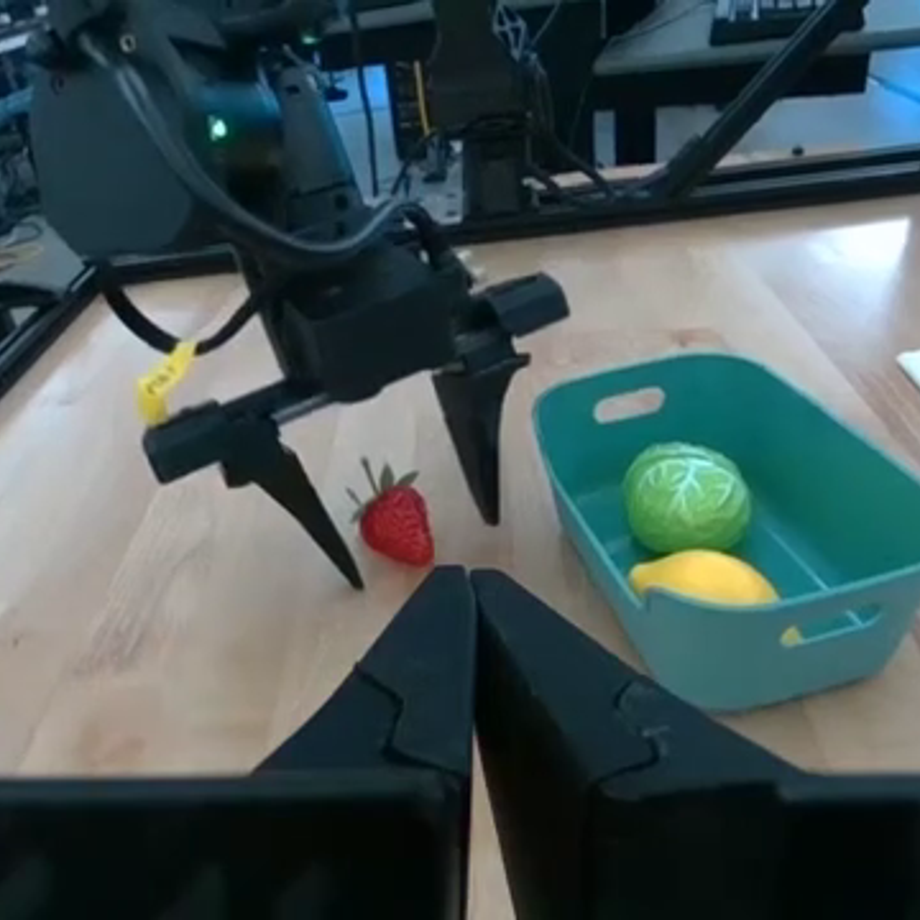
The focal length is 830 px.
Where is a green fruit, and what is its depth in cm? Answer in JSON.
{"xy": [686, 497], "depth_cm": 31.9}
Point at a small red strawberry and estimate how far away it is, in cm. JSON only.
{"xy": [389, 514], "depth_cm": 36.6}
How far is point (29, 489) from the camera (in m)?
0.473
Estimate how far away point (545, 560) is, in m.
0.359
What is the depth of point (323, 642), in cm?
33.8
